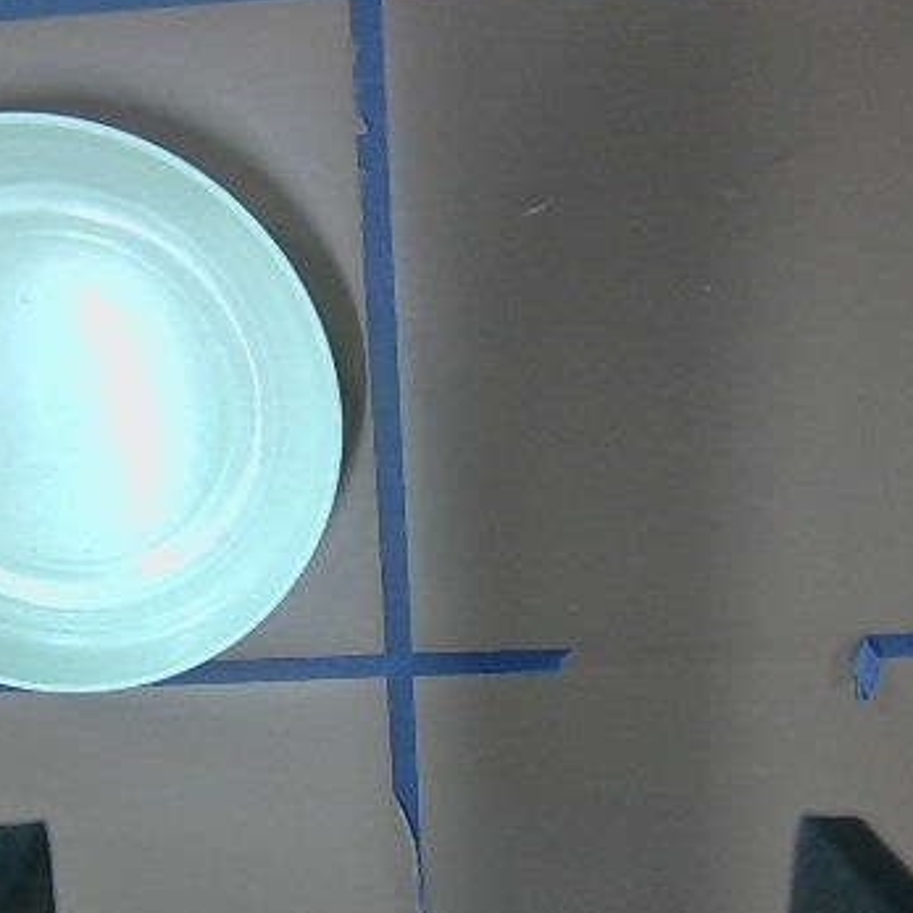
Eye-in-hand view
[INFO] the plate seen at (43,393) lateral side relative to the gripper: Left.
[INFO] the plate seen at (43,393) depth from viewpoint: 41.8 cm.
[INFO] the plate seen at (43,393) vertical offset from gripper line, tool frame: 3.7 cm up.
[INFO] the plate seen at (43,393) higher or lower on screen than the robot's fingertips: Higher.
